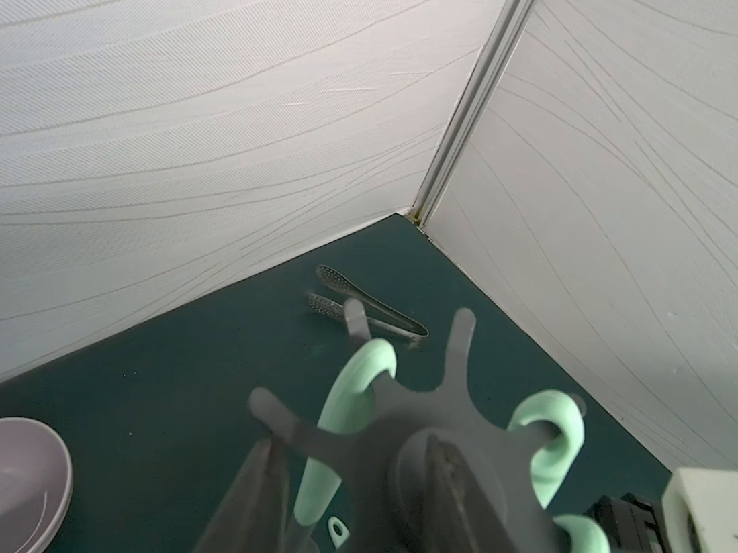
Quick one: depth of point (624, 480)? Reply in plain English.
Along the camera's viewing axis, point (624, 480) is 618 mm out.
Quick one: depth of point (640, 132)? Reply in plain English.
Along the camera's viewing axis, point (640, 132) is 561 mm out.
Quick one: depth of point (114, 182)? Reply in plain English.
Along the camera's viewing axis, point (114, 182) is 399 mm out.
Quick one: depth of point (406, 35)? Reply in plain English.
Along the camera's viewing axis, point (406, 35) is 510 mm out.
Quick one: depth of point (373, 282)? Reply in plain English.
Along the camera's viewing axis, point (373, 282) is 696 mm out.
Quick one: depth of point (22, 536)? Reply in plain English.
Along the camera's viewing axis, point (22, 536) is 385 mm out.
